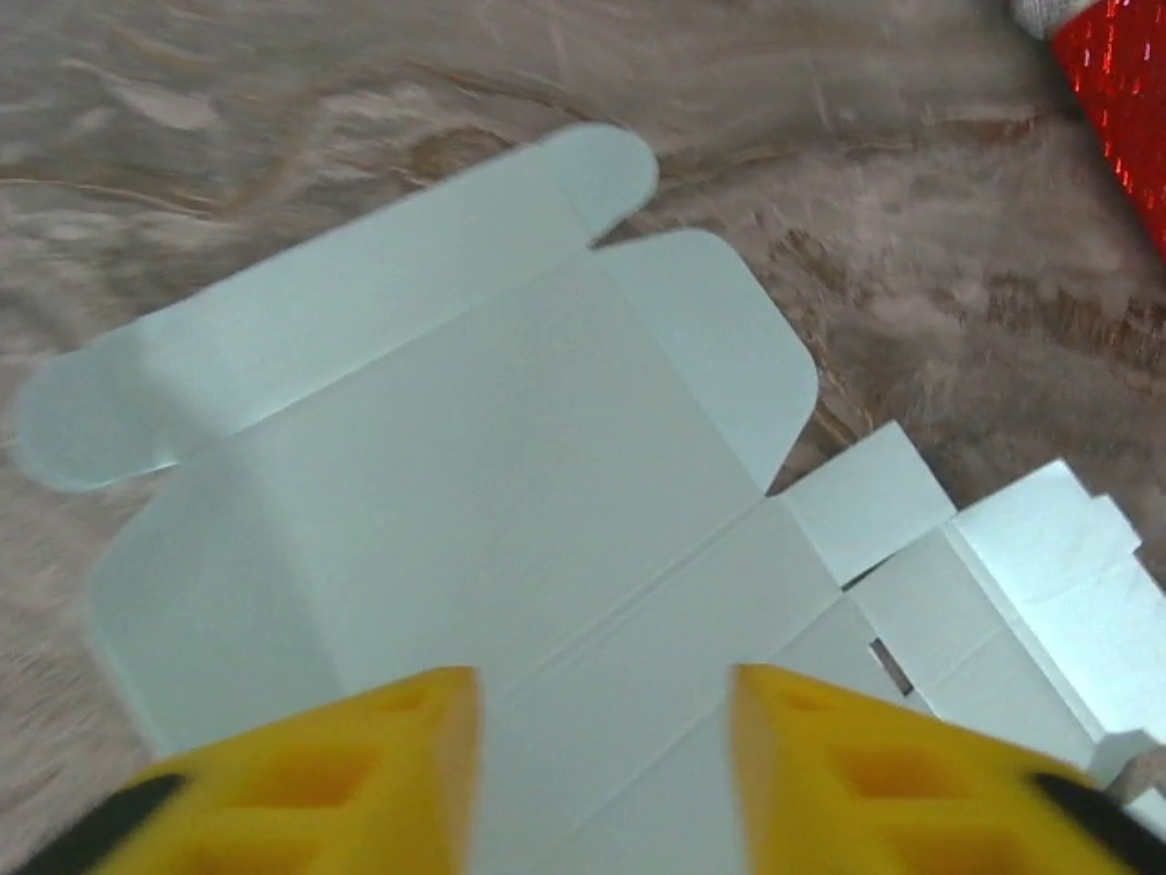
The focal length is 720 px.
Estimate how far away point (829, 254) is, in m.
0.267
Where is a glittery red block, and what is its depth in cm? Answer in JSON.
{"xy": [1112, 50], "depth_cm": 29.1}
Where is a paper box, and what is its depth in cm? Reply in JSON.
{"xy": [460, 432], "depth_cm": 21.4}
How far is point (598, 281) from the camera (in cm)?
23.9
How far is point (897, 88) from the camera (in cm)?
29.9
